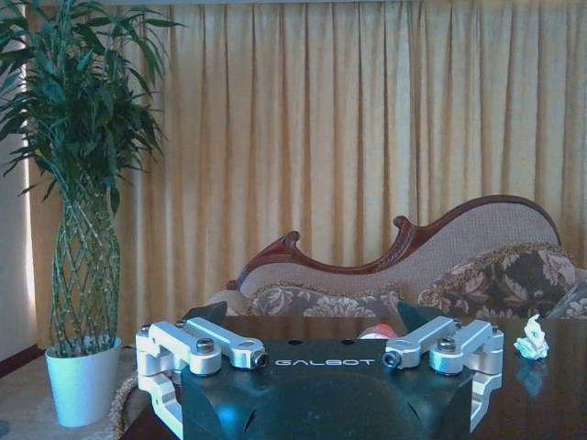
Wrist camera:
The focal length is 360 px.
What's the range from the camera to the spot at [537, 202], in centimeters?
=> 232 cm.
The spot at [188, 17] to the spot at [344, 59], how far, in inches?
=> 41 in.
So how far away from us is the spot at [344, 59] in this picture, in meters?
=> 2.33 m.
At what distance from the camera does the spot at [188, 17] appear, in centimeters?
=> 234 cm.
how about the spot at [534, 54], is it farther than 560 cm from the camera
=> No.
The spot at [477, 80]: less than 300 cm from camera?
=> Yes.
